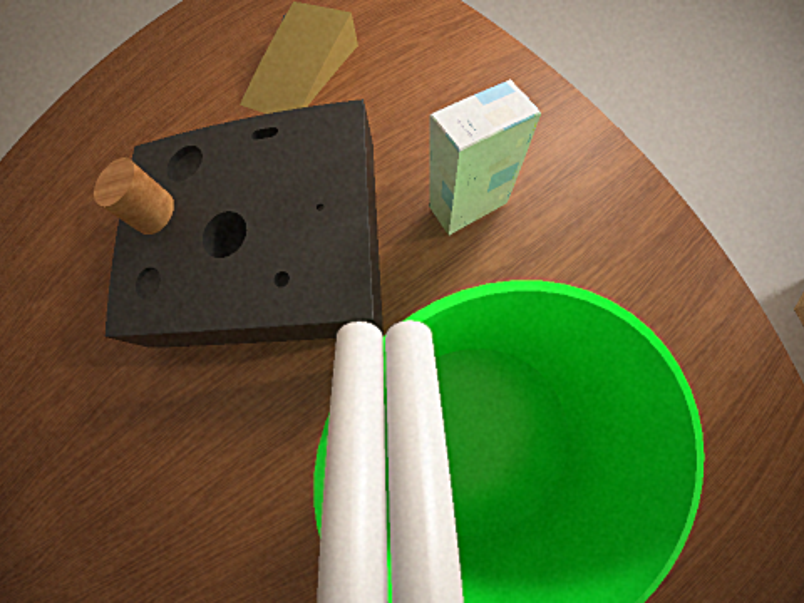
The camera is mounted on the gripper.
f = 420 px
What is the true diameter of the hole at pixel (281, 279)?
0.9 centimeters
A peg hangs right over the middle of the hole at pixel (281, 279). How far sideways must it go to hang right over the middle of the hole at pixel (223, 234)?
4.9 centimeters
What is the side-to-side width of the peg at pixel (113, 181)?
3.2 centimeters
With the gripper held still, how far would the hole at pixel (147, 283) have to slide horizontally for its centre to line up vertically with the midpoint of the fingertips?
16.3 centimeters
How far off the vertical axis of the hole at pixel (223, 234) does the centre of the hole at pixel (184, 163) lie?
6.9 centimeters
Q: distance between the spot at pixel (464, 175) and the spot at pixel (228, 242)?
15.8 centimeters
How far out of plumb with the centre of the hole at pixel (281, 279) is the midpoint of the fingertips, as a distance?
7.9 centimeters
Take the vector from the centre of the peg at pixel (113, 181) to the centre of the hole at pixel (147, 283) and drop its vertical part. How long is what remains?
4.9 centimeters
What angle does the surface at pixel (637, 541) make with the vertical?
0°
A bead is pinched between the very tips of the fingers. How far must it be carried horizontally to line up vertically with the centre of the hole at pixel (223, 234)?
12.8 centimeters
